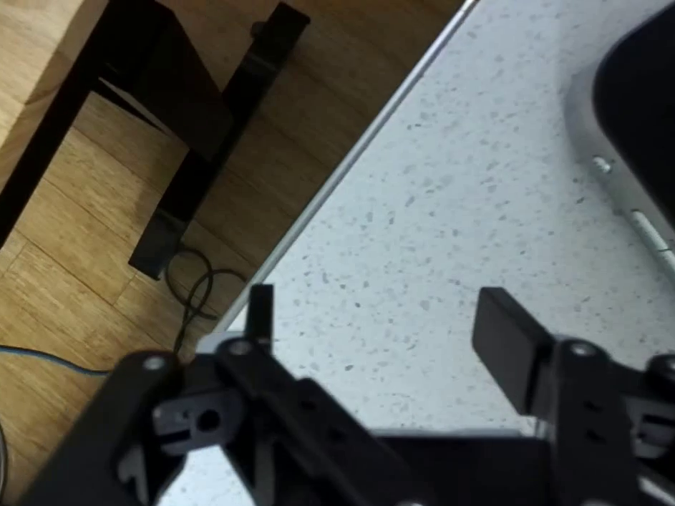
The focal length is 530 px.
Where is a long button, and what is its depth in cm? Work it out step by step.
Position in the image: (638, 217)
Edge pixels: (633, 210), (663, 250)
Apparent size = sqrt((663 - 633)^2 + (250 - 210)^2) = 50 px
Actual size ≈ 2.2 cm
Distance = focal length * actual size / apparent size = 530 * 2.2 / 50 = 23.3 cm
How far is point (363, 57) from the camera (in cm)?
115.3
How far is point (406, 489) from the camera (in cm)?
7.2
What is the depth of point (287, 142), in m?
1.172
